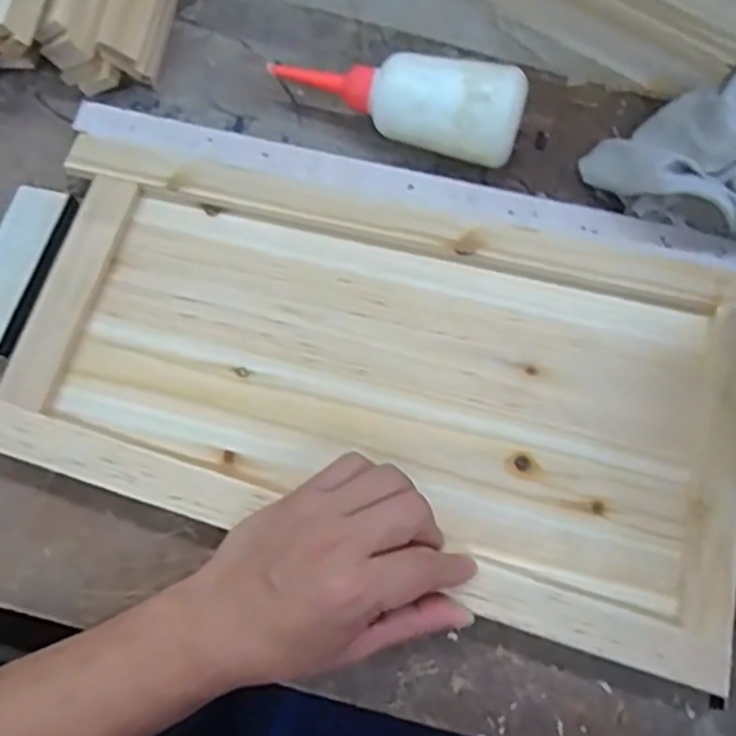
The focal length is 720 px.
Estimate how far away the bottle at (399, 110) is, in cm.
47.4
